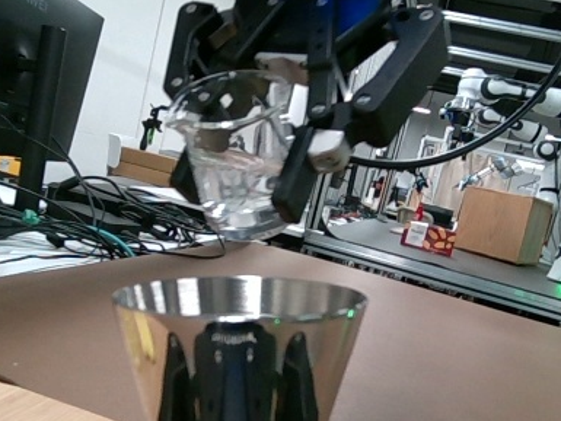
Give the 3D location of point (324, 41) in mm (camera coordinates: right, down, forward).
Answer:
(22, -83, 285)

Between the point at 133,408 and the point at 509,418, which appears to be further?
the point at 509,418

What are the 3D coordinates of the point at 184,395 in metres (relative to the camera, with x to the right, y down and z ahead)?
(-0.017, 0.033, 0.099)

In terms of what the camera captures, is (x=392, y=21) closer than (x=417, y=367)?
Yes

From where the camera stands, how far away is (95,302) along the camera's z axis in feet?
2.055

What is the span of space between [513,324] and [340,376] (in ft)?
3.636

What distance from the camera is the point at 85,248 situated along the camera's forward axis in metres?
0.899

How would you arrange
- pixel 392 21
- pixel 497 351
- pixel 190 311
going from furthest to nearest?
pixel 497 351
pixel 392 21
pixel 190 311

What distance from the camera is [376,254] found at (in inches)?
76.34

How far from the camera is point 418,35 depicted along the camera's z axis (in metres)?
0.280

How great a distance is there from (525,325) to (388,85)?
1.005 meters

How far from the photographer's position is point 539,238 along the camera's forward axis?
9.379ft

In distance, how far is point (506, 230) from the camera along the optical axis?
2805 millimetres

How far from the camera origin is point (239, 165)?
0.807 feet

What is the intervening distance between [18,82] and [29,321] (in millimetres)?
601

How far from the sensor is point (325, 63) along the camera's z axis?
0.903 feet

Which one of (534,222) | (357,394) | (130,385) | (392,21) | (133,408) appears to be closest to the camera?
(392,21)

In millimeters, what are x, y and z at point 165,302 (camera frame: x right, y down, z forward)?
(-29, 23, 141)

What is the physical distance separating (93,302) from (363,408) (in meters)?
0.319

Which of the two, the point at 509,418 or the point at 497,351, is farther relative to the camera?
the point at 497,351

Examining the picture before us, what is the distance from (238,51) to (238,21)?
2.3 centimetres

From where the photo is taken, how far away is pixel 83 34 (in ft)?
3.804

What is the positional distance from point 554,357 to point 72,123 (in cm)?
101.1
